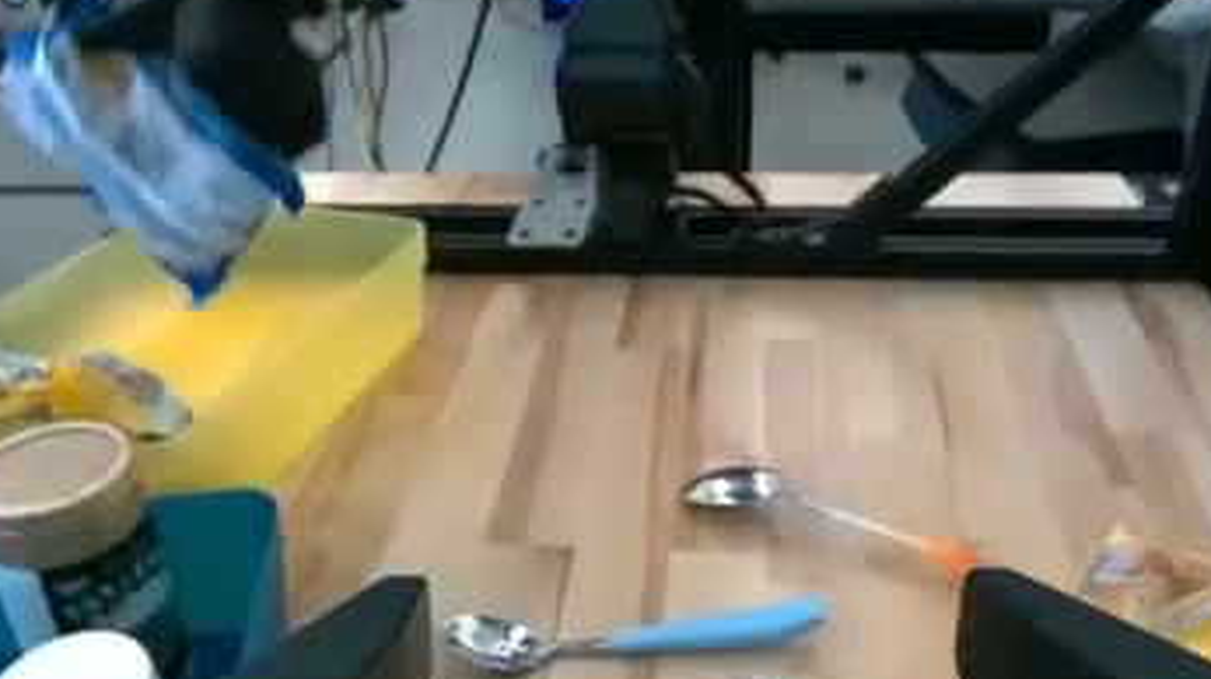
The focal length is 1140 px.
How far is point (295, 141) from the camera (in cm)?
42.8
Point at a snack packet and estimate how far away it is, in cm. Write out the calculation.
Position in the image: (138, 131)
Endpoints: (29, 33), (250, 238)
Size in pixels = √((250 - 29)² + (238 - 33)²) = 301 px
Real size ≈ 12.4 cm
Depth = focal length × real size / size in pixels = 1140 × 12.4 / 301 = 47.0 cm
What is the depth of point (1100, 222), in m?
0.756
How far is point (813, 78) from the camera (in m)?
3.490
